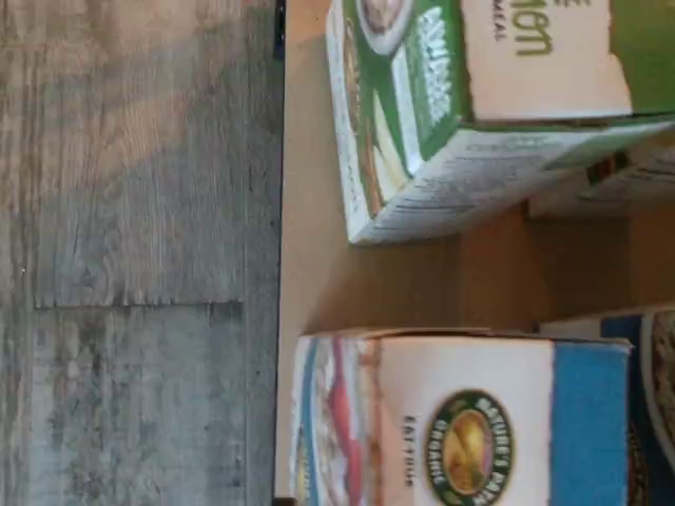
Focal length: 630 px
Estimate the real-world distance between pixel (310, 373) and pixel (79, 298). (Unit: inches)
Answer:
about 9.2 inches
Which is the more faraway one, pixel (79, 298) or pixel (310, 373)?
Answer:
pixel (79, 298)
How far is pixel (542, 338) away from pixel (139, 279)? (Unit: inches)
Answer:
about 12.6 inches
